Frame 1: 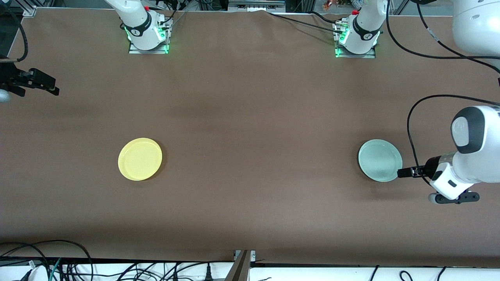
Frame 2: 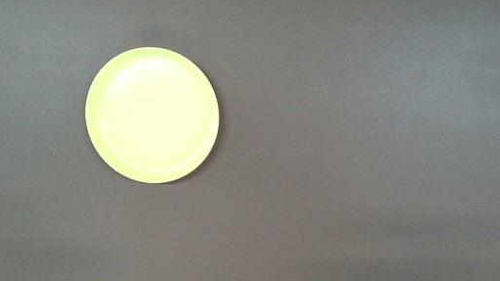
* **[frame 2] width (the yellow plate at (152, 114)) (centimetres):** 19
